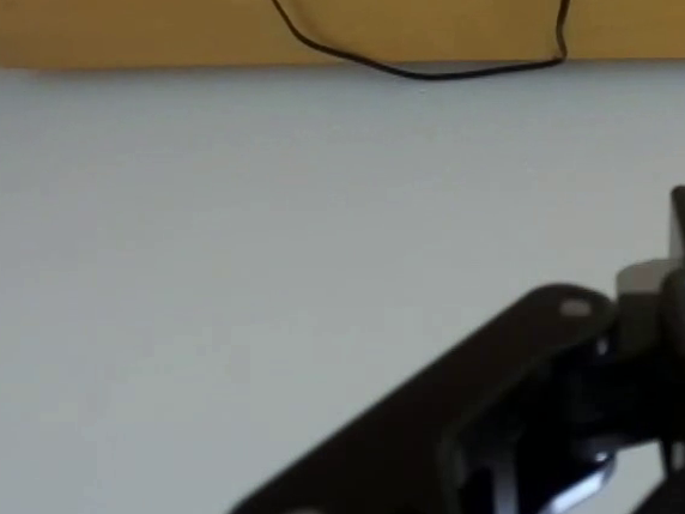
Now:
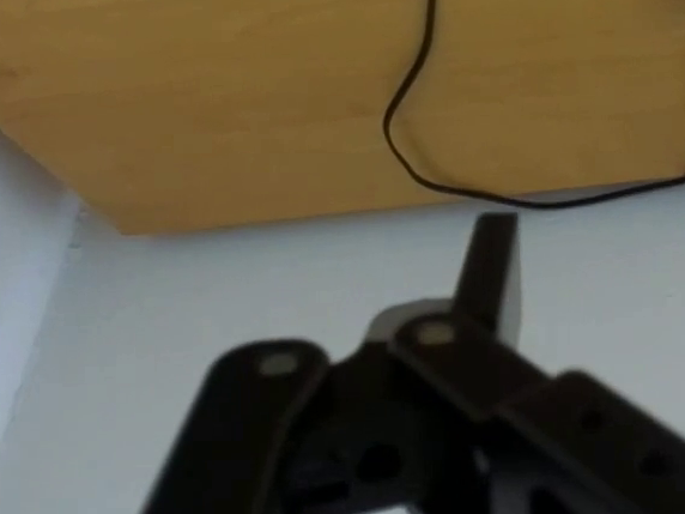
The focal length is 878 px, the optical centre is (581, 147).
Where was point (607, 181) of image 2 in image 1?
[481, 58]
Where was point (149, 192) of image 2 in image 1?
[28, 26]
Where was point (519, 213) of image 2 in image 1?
[396, 82]
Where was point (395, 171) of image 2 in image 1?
[279, 28]
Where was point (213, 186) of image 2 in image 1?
[95, 26]
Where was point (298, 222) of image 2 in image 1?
[181, 72]
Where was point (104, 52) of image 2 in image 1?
out of view
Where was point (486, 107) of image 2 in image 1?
out of view
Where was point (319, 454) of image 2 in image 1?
on the gripper
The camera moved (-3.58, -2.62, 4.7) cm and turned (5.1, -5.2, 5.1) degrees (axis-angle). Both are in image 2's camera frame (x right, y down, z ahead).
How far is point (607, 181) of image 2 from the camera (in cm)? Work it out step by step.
In image 1: (481, 58)
Lens distortion: small
Corrected for the turn = (481, 58) rotated by (-5.1, 5.2, -5.1) degrees = (557, 142)
Disparity in x = 557 − 607 = -50 px
Pixels from centre = 557 − 581 = -24 px
Depth = (focal length × move right − pixels from centre × move ahead) ÷ disparity = (878 × (-3.58) − (-24) × 4.7) ÷ (-50) = (-3143.24 − (-112.8)) ÷ (-50) = -3030.44 ÷ (-50) = 60.6 cm
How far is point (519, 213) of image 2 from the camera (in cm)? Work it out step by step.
In image 1: (396, 82)
Lens distortion: small
Corrected for the turn = (396, 82) rotated by (-5.1, 5.2, -5.1) degrees = (477, 174)
Disparity in x = 477 − 519 = -42 px
Pixels from centre = 477 − 581 = -104 px
Depth = (focal length × move right − pixels from centre × move ahead) ÷ disparity = (878 × (-3.58) − (-104) × 4.7) ÷ (-42) = (-3143.24 − (-488.8)) ÷ (-42) = -2654.44 ÷ (-42) = 63.2 cm
